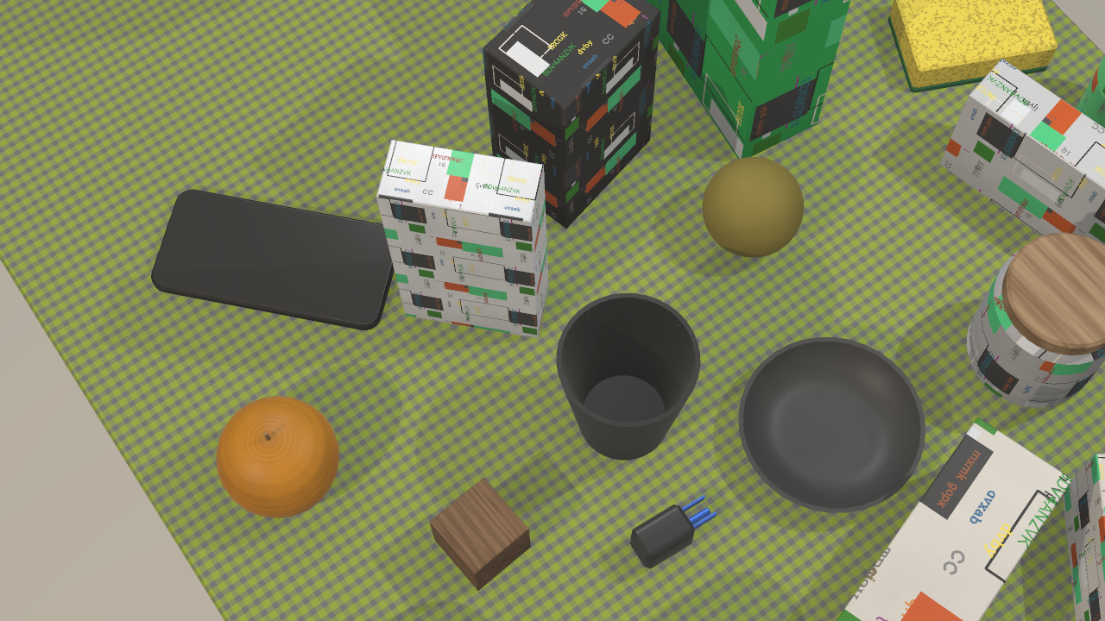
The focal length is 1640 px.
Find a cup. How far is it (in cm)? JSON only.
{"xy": [627, 372], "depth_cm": 106.2}
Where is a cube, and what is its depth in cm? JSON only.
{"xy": [481, 534], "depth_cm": 98.5}
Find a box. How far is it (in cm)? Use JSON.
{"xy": [573, 93], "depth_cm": 96.9}
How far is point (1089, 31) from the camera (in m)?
1.970
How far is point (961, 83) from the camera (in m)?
1.150
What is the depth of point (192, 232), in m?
1.107
